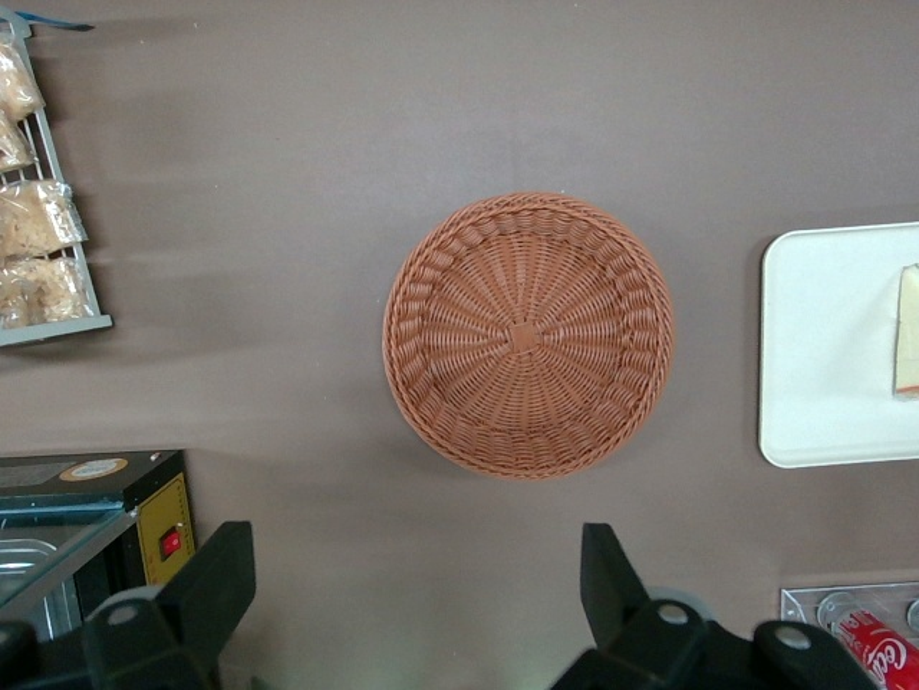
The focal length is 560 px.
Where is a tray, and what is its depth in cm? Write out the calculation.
Position in the image: (833, 345)
Opposite edges: (838, 229), (838, 463)
Span in the image = 463 − 229 = 234 px
True span ≈ 26.6 cm
Depth = focal length × true span ÷ span in the image = 560 × 26.6 ÷ 234 = 63.7 cm
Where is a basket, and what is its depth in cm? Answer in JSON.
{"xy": [526, 335], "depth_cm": 60.0}
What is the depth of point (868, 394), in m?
0.625
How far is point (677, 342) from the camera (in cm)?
61.7
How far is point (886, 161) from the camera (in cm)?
58.3
